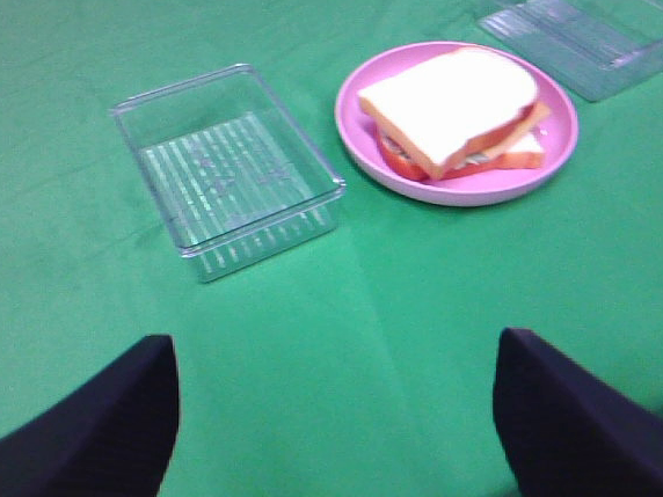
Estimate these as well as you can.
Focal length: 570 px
The camera sees pixel (545, 217) at a depth of 46.8 cm.
The photo places pixel (596, 123) at a depth of 53.6 cm.
The z-distance from the camera to pixel (582, 336) is 40.1 cm.
Out of pixel (587, 469) and pixel (339, 301), the one further from the camera is pixel (339, 301).
Relative to the camera, pixel (326, 141) sits at a depth of 53.2 cm.
Pixel (48, 352) appears at a camera distance of 40.5 cm.
A string stretched from pixel (339, 301) to pixel (587, 469) would measure 33.9 cm.
Pixel (326, 141) and pixel (582, 336) sit about 27.3 cm from each other.
